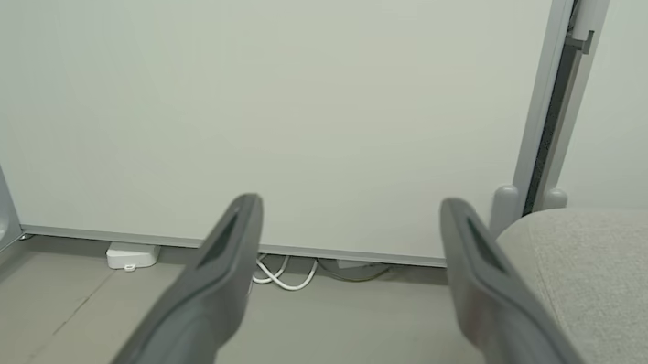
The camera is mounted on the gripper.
The spot at pixel 522,42 vs the spot at pixel 24,294: is the first one farther from the camera? Reply YES or NO.
NO.
how far is the spot at pixel 562,352 from the spot at pixel 252,360 in real life
A rough figure will do.
Approximately 0.72 m.
How distant is the spot at pixel 345,197 from the spot at pixel 451,123? A rough figure will do.
Approximately 0.22 m.
Given the spot at pixel 345,197 and the spot at pixel 562,352, return the one farther from the camera.
The spot at pixel 345,197.
Tell me the distance from the viewpoint to the spot at pixel 15,149. A rough figure will do.
Approximately 0.84 m.
What's the camera depth reading for the spot at pixel 451,123? A rough figure will do.
Approximately 0.71 m.
